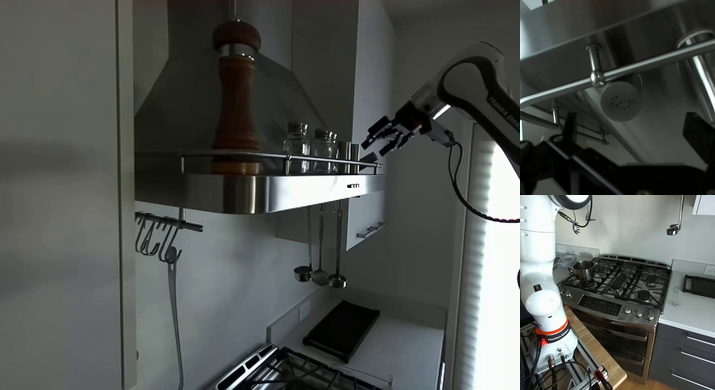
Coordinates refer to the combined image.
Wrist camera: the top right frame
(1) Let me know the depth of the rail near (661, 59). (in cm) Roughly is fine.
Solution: 15 cm.
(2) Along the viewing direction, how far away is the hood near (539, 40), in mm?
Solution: 174 mm.
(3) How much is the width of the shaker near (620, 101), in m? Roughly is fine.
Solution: 0.04 m.
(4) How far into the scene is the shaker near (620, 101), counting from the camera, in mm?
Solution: 170 mm.
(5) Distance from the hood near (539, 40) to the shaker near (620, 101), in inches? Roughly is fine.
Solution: 3 in.
